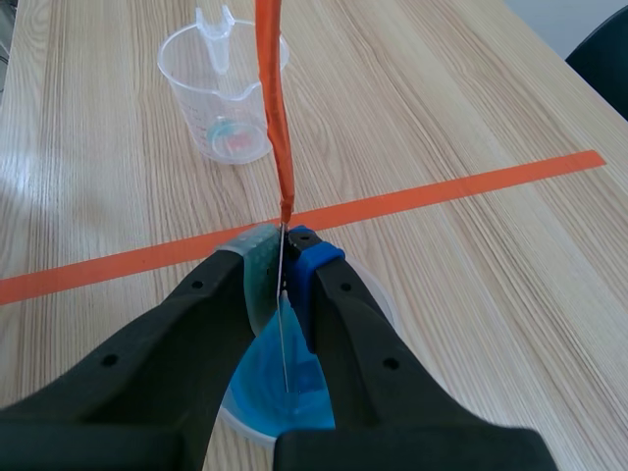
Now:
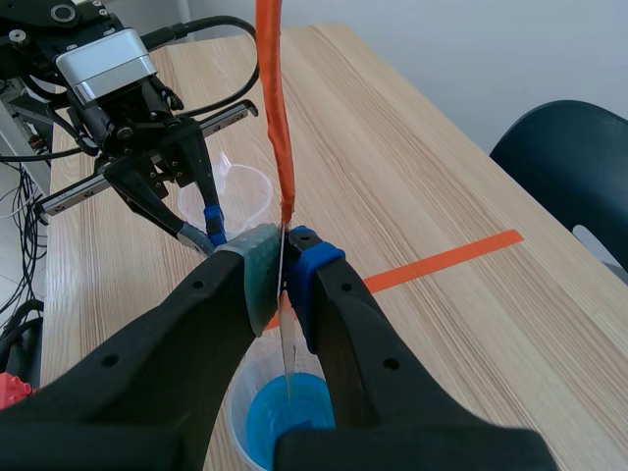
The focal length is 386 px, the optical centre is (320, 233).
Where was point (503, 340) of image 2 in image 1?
[574, 282]
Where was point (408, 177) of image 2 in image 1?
[461, 76]
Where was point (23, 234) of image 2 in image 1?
hidden
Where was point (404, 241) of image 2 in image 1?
[452, 152]
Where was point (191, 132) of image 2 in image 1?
out of view
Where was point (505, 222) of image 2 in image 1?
[583, 141]
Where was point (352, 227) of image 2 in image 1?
[386, 128]
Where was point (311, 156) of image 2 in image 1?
[340, 42]
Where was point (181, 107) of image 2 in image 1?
out of view
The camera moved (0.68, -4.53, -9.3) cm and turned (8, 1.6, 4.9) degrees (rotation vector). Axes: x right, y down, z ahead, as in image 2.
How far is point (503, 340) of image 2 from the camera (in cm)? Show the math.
Match in image 1: (574, 282)
Lens distortion: small
With the camera's turn undone = (574, 282) rotated by (-8, -1.6, -4.9) degrees = (570, 315)
Parallax in x = 570 - 503 = 67 px
Pixels from centre = 570 - 320 = 250 px
Depth = (focal length · move right - pixels from centre · move ahead) / parallax = (386 · 0.68 - 250 · (-9.3)) / 67 = (262.48 - (-2325)) / 67 = 2587.48 / 67 = 38.6 cm
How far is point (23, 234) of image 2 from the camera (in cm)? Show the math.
Match in image 1: hidden, so can't triangulate
Depth ≈ 121.9 cm
